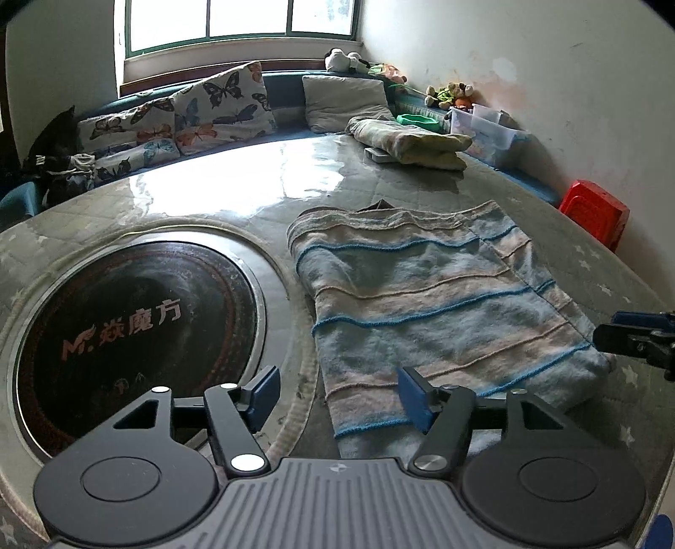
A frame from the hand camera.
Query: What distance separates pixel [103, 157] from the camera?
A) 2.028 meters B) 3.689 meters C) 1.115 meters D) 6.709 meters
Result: C) 1.115 meters
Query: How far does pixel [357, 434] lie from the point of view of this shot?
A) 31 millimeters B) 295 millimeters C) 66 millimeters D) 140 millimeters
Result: D) 140 millimeters
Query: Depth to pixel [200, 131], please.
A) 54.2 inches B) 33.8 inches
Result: A) 54.2 inches
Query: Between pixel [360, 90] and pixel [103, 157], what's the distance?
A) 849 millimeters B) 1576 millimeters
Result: B) 1576 millimeters
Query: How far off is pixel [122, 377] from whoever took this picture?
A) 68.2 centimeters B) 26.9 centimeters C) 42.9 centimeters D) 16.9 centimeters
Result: D) 16.9 centimeters
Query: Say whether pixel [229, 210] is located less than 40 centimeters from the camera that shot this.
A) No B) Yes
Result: B) Yes
